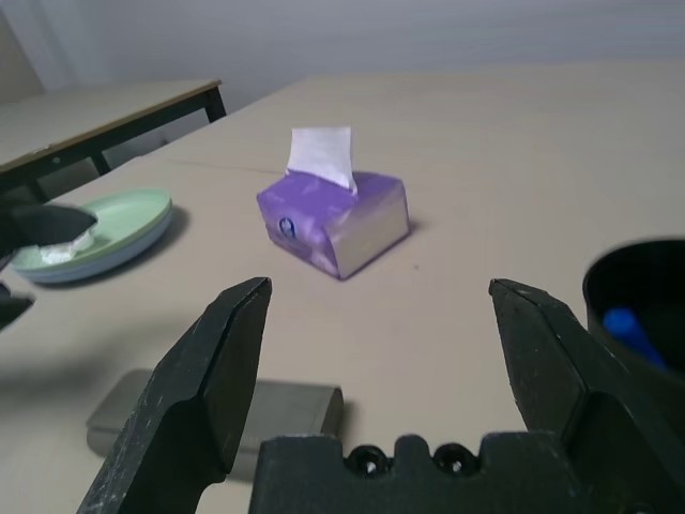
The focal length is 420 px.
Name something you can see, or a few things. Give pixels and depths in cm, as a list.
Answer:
- blue-capped pen (626, 326): 14.1 cm

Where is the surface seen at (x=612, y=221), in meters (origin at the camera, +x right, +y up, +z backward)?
(0.254, 0.032, -0.386)

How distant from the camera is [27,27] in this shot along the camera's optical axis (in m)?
2.287

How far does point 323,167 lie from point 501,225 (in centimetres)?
18.2

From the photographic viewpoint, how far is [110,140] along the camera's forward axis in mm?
1215

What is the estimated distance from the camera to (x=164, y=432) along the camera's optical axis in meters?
0.072

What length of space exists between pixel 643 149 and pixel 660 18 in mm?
808

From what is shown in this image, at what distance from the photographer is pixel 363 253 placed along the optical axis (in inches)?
15.28

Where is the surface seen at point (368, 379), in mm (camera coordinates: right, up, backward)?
(21, -84, -285)

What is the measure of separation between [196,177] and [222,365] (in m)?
0.644

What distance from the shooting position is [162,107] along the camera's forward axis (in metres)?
1.324

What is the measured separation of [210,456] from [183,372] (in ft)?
0.061

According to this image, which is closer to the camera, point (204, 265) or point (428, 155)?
point (204, 265)

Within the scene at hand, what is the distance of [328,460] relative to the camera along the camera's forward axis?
0.200ft

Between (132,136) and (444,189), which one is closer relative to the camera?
(444,189)

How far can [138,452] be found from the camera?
2.60 inches

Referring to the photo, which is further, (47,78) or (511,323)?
(47,78)

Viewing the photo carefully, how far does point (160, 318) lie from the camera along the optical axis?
380 millimetres
